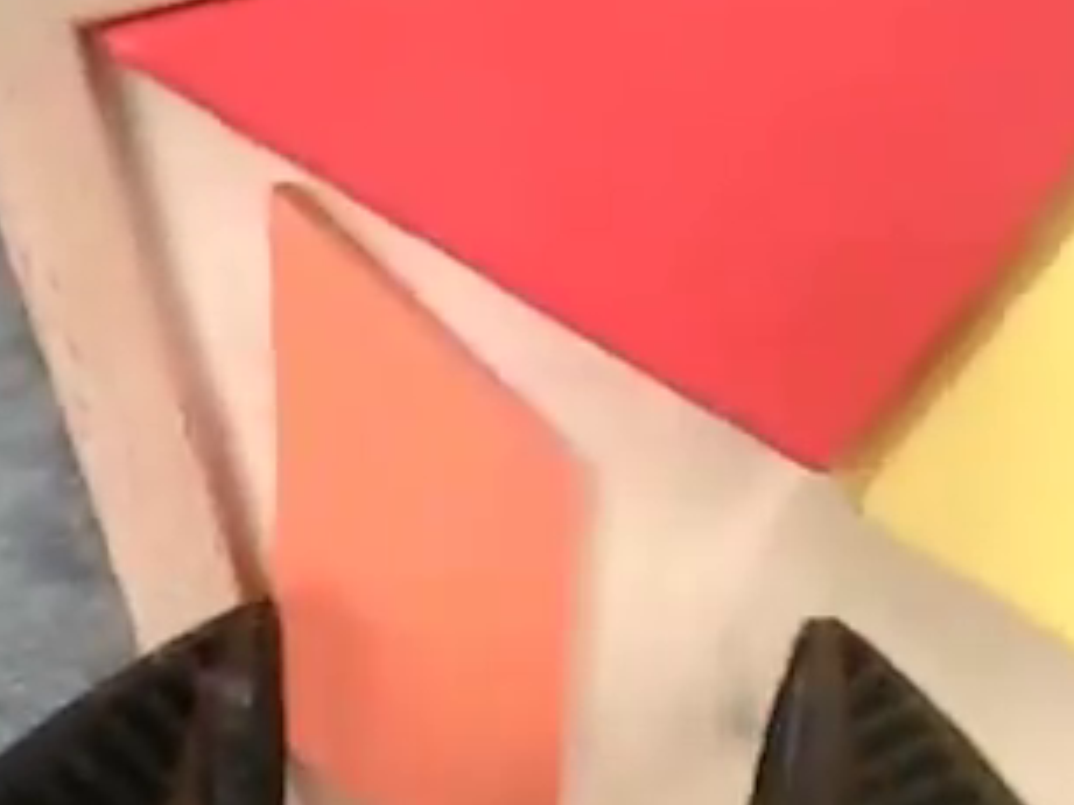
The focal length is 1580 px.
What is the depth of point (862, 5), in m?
0.12
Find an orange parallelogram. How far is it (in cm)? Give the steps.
Position in the image: (425, 582)
Endpoints: (271, 563), (582, 563)
Span in pixels = 582 - 271 = 311 px
Physical span ≈ 2.9 cm
Depth = focal length · physical span / span in pixels = 1580 · 2.9 / 311 = 14.7 cm
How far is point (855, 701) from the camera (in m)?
0.12
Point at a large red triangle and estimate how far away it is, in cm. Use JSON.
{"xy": [774, 127], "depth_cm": 12.8}
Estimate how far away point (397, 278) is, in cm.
13.4
